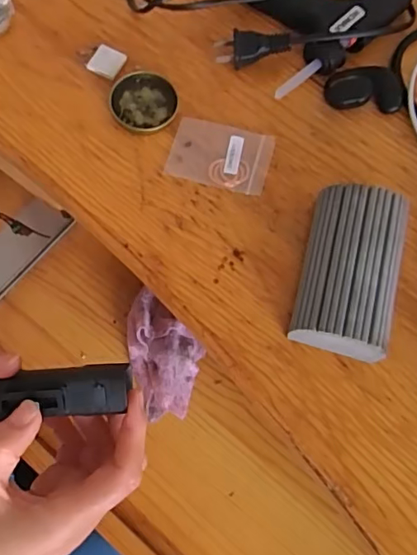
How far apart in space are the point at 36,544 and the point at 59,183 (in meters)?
0.242

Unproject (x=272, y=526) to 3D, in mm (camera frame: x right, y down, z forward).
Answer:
(49, 202, 401)

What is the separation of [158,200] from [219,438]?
204mm

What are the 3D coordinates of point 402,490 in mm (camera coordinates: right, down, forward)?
(118, 133, 317)

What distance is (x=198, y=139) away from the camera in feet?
1.271

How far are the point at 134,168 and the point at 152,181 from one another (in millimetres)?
17

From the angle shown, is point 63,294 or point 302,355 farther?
point 63,294

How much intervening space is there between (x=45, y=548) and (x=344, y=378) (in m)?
0.209

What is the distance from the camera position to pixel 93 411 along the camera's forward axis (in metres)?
0.276

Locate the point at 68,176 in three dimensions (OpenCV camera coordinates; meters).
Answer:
(-0.105, -0.074, 0.369)

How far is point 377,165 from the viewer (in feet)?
1.306

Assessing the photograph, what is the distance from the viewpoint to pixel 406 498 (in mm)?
316

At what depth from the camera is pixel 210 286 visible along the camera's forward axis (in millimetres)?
350

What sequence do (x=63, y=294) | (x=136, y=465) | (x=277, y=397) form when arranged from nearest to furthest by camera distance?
(x=136, y=465) < (x=277, y=397) < (x=63, y=294)

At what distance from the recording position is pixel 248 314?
0.346 m

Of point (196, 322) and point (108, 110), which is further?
point (108, 110)

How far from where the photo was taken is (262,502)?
407 millimetres

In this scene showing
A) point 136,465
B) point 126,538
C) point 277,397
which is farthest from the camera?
point 126,538

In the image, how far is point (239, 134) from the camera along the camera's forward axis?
1.281 ft

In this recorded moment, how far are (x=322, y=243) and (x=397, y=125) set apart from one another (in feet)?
0.431

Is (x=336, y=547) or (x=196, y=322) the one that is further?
(x=336, y=547)

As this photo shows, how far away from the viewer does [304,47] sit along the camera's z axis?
1.340 feet

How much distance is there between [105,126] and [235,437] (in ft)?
0.895
